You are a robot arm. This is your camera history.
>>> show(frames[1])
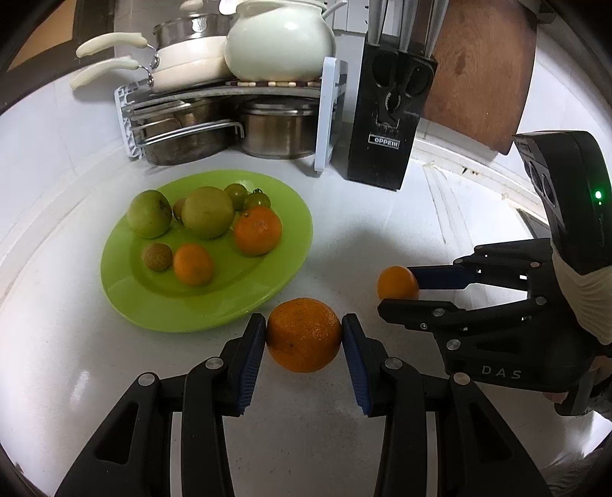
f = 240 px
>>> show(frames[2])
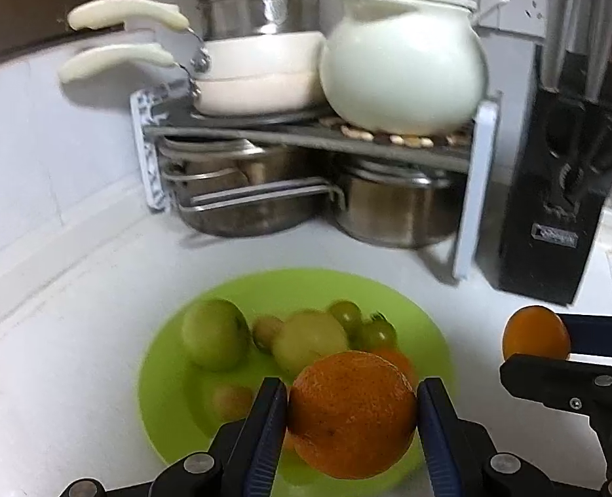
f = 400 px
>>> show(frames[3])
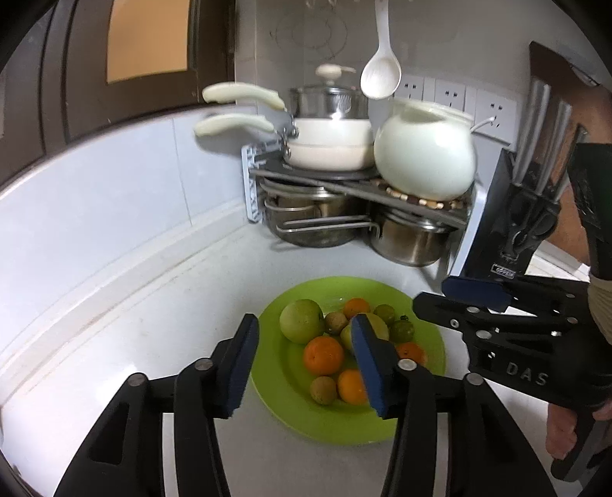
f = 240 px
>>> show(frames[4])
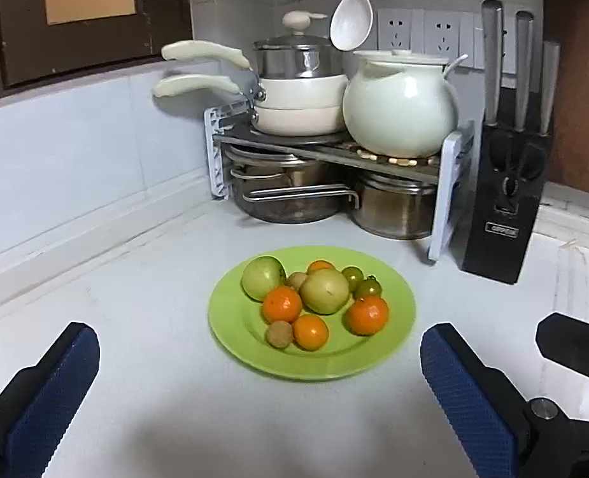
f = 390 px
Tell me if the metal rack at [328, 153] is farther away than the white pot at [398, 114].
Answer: Yes.
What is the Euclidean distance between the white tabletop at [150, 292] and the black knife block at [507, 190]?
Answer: 17.6 inches.
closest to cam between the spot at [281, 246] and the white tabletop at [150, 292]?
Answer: The white tabletop at [150, 292].
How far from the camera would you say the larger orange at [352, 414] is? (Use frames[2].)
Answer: 4.1 inches.
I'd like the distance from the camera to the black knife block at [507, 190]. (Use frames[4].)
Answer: 16.3 inches.
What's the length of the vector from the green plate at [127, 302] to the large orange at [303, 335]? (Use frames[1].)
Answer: 5.8 inches.
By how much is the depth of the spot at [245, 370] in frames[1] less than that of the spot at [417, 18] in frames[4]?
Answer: 18.3 inches.
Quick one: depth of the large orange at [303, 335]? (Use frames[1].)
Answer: 4.2 inches.
